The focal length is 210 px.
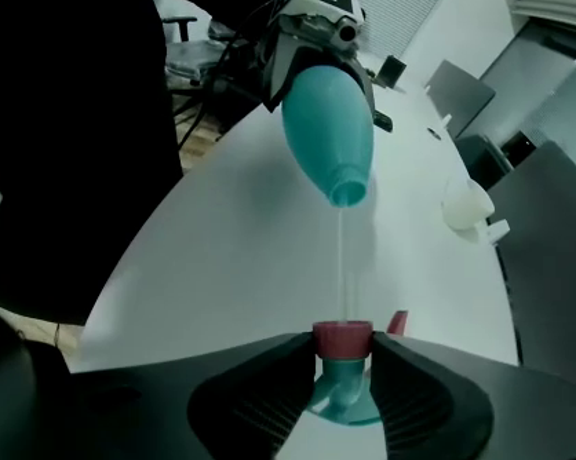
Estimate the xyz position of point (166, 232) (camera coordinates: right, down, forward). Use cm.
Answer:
(-12.8, 0.2, 21.4)

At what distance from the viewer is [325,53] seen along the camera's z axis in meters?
0.190

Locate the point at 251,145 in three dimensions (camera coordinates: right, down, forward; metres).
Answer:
(-0.058, -0.126, 0.309)

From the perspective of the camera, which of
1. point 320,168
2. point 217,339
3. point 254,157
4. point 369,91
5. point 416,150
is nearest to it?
point 320,168

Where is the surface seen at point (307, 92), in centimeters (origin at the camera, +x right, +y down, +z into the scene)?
(1.1, -10.9, 15.0)

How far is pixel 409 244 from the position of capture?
0.907 ft

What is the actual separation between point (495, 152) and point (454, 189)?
1.600m

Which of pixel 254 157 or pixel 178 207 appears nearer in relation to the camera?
pixel 178 207

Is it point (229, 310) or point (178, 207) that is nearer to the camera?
point (229, 310)

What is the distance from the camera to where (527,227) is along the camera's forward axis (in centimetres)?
24.7

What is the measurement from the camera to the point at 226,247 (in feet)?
0.723

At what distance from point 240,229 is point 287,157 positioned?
14.3cm

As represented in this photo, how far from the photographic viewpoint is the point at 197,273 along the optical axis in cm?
20.1

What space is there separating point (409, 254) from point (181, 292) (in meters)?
0.287

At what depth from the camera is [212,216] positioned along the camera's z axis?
9.27 inches

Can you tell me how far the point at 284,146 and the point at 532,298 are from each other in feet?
1.700

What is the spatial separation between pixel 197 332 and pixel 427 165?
55.7 centimetres

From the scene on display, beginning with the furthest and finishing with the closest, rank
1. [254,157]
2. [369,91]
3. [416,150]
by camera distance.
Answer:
[416,150]
[254,157]
[369,91]

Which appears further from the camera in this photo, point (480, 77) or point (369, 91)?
point (480, 77)

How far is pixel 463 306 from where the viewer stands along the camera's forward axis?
23.6cm

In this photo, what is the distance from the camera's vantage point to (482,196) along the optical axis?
0.282 m

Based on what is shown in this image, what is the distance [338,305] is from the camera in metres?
0.210

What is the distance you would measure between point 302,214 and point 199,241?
0.123m
